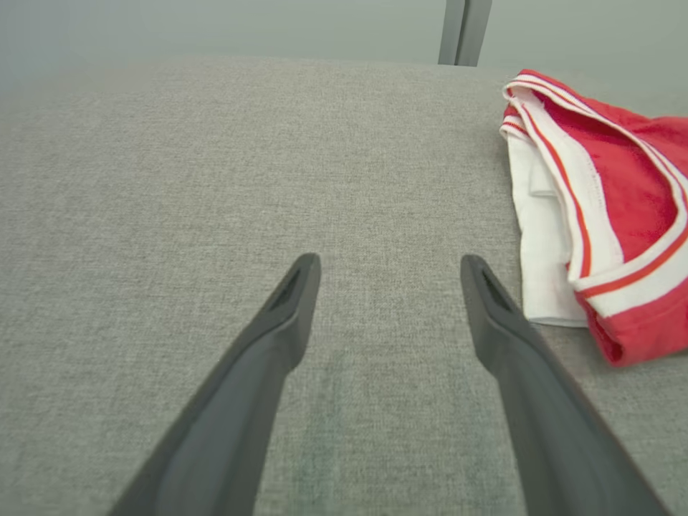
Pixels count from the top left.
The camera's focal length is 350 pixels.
Does pixel (x=195, y=325) lie farther from the camera than pixel (x=244, y=155)? True or false?
Answer:
False
Taking 30 cm as the threshold, is pixel (x=74, y=357) beyond it from the camera? True or false?
Answer:
False
Say whether pixel (x=510, y=193) is located less than 40 cm from the camera that shot this. True or false?
Answer:
True
Tell me: pixel (x=351, y=451) or pixel (x=349, y=342), which is nearer the camera?
Answer:
Pixel (x=351, y=451)
the depth at pixel (x=279, y=253)?
Answer:
17.4 cm
What's the straight distance from pixel (x=349, y=342) over to pixel (x=510, y=193)?
Answer:
13.1 cm
